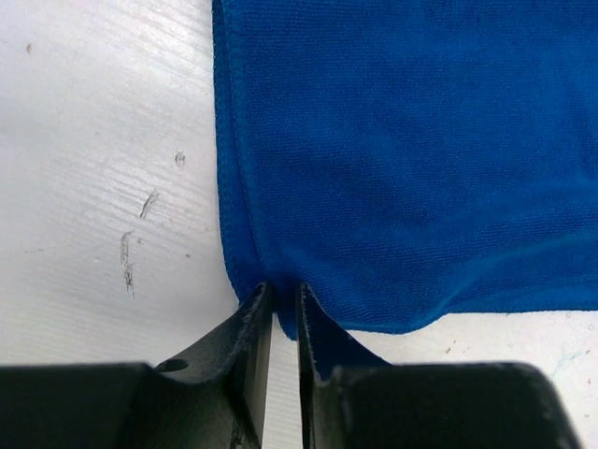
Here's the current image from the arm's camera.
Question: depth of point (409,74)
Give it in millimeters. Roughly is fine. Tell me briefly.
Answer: The camera sees point (409,74) at a depth of 147mm.

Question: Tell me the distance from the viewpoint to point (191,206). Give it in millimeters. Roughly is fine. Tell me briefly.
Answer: Point (191,206) has a depth from the camera of 147mm.

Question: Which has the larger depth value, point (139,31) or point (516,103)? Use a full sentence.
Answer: Of point (139,31) and point (516,103), the one with the larger depth is point (516,103).

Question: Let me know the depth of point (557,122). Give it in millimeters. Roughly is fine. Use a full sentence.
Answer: From where the picture was taken, point (557,122) is about 160mm away.

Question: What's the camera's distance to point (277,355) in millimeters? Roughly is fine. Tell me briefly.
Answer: The camera's distance to point (277,355) comes out to 170mm.

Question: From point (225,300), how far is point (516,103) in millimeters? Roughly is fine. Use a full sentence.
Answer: The direct distance between point (225,300) and point (516,103) works out to 152mm.

